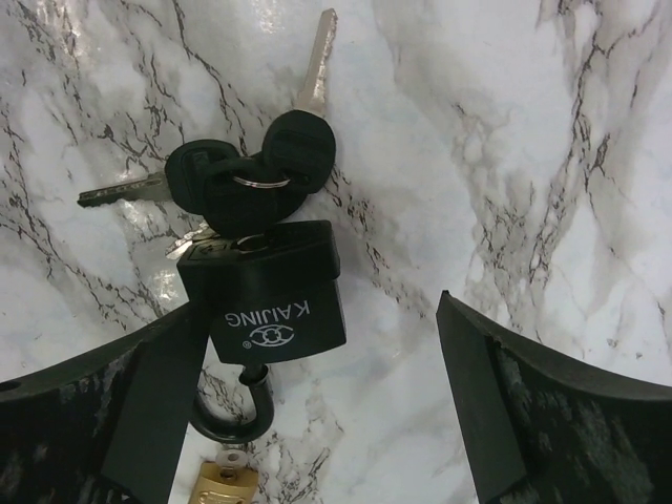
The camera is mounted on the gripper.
closer to viewer the spot at pixel (297, 482) vs the spot at pixel (4, 237) = spot at pixel (4, 237)
camera proximity the spot at pixel (256, 394) vs the spot at pixel (175, 42) = spot at pixel (175, 42)
distance from camera to the spot at pixel (148, 331) (cm) = 11
the spot at pixel (40, 204) depth (cm) = 15
distance camera to the spot at pixel (645, 97) (cm) = 17
the spot at pixel (256, 394) to the spot at pixel (148, 331) straight line (cm) = 8
